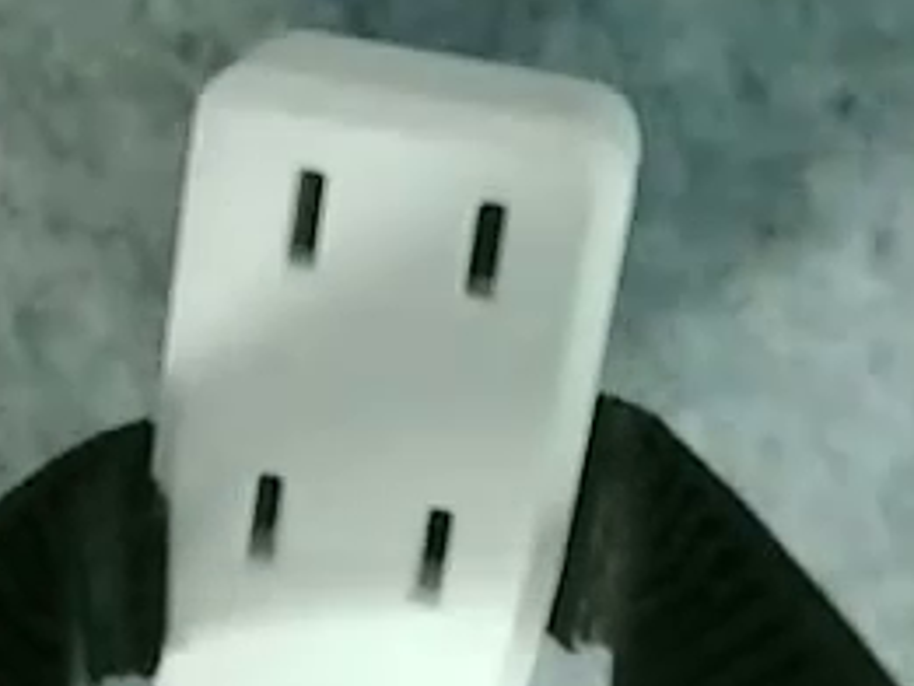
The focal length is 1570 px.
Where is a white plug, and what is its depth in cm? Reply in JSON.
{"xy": [404, 218], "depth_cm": 10.4}
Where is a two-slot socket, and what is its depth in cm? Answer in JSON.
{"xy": [435, 554], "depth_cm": 11.1}
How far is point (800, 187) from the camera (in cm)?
13.0
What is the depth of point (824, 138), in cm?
12.9
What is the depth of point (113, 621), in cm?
10.5
